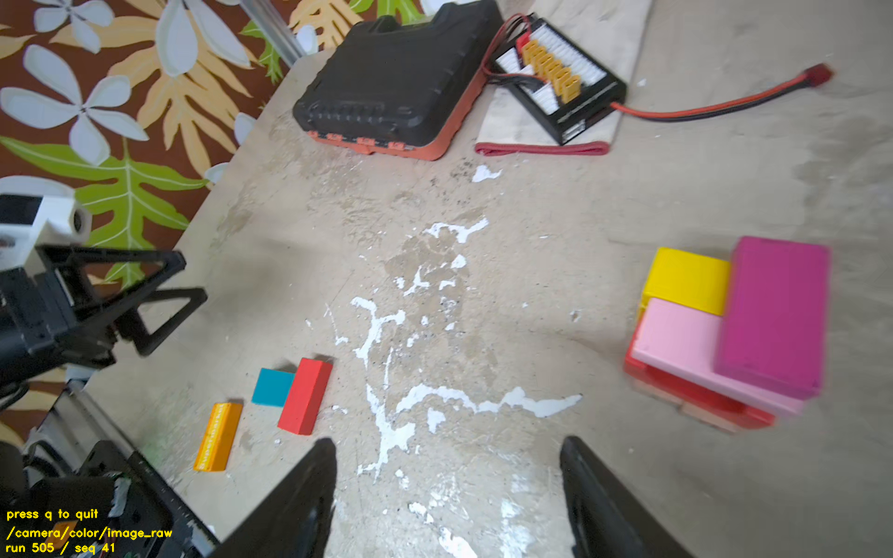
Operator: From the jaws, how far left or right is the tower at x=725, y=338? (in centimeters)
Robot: 11.8 centimetres to the right
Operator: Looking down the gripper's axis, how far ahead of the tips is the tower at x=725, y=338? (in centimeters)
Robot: approx. 4.4 centimetres
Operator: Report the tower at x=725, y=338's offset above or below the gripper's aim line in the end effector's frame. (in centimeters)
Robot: 0.7 centimetres up
